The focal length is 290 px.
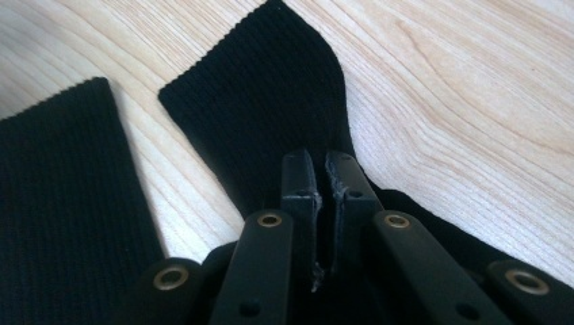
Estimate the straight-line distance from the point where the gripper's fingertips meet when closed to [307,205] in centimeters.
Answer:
3.6

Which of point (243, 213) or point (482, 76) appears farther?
point (482, 76)

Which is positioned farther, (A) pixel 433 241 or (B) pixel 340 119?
(B) pixel 340 119

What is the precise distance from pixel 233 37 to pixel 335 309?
10.3cm

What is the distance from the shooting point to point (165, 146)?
130 mm

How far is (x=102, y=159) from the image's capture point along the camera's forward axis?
4.26 inches

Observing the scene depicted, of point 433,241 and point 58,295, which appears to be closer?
point 433,241

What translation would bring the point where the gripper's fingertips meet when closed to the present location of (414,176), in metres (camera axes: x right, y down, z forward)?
(0.045, -0.003, 0.009)

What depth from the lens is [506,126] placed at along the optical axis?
127 millimetres

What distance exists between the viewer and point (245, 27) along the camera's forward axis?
112mm

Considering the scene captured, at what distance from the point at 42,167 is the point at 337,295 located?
111mm

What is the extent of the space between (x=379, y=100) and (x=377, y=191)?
44 mm

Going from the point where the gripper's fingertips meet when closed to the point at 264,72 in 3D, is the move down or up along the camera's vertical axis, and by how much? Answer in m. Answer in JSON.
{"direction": "up", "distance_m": 0.041}

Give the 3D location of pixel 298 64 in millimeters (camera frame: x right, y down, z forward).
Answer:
(5, -36, 107)

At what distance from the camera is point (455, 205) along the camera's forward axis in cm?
11.8

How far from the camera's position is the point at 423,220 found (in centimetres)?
9.3

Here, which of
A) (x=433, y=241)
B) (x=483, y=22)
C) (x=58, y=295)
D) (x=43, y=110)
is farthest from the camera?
(x=483, y=22)

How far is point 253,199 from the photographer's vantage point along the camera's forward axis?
9.9 centimetres

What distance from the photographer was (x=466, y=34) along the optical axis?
0.462ft

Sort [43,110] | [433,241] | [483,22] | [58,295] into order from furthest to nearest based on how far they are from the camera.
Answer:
[483,22], [43,110], [58,295], [433,241]

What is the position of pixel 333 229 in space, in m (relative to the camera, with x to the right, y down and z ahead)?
(0.013, 0.018, 0.082)

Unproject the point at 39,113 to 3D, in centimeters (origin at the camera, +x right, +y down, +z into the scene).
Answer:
(-9.9, -2.0, 11.8)

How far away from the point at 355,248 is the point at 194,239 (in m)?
0.068

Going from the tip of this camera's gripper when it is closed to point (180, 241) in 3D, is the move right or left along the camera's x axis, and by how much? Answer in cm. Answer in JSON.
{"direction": "left", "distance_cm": 5.1}

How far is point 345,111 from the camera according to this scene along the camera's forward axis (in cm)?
11.9

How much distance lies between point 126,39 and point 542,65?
20.0cm

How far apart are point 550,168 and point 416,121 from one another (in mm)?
57
